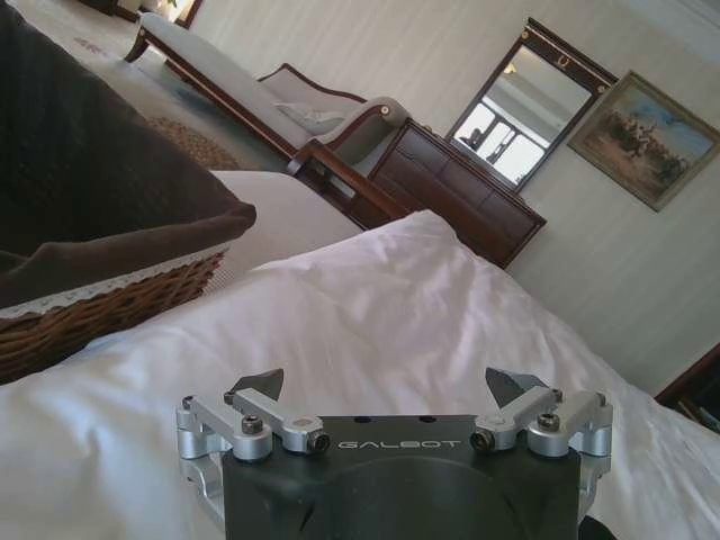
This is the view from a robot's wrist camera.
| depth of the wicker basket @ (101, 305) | 33.0 cm. |
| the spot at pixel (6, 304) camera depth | 24.2 cm. |
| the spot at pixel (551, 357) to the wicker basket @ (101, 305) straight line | 88.3 cm. |
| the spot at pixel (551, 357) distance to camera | 95.5 cm. |
